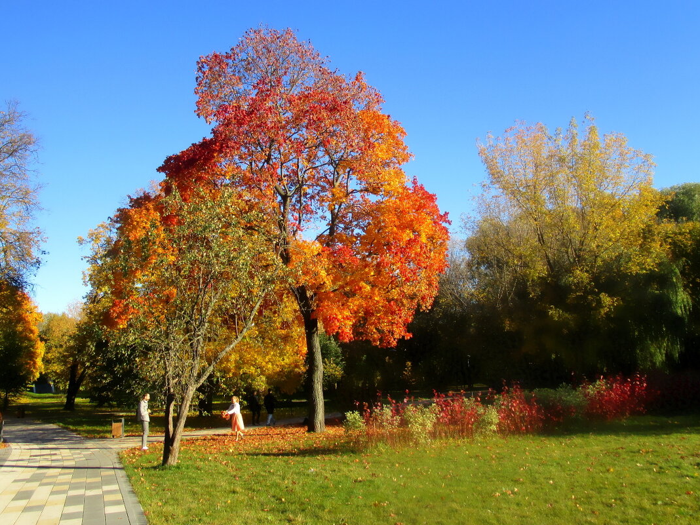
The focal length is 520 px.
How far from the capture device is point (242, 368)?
19.1m

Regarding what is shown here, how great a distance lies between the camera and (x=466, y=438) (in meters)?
11.8

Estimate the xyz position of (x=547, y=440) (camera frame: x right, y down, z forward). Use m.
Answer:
(4.36, 3.93, 11.54)

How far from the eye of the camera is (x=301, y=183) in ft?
52.7

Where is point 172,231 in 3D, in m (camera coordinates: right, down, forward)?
(-3.52, -0.62, 10.36)

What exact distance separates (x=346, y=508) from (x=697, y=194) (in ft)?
111

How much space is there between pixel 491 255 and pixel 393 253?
1341cm

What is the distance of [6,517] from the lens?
22.7ft

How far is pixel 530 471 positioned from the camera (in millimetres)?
8335

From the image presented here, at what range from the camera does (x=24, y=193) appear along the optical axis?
1840cm

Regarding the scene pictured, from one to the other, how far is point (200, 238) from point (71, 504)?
197 inches

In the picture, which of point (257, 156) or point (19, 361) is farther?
point (19, 361)

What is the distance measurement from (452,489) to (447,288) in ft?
77.5

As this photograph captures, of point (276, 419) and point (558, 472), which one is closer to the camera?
point (558, 472)

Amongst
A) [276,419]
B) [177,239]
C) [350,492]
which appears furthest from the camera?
[276,419]

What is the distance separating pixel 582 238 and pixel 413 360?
43.3 ft

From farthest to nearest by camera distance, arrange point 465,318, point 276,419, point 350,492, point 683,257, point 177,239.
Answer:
point 465,318
point 276,419
point 683,257
point 177,239
point 350,492

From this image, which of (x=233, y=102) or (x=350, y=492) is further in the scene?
(x=233, y=102)

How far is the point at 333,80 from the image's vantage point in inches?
628

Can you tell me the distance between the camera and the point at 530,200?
76.7 ft

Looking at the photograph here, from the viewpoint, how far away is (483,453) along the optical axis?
10241 millimetres

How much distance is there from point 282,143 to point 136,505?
33.6ft

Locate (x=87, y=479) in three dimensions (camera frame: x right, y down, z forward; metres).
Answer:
(-4.71, 3.89, 9.39)
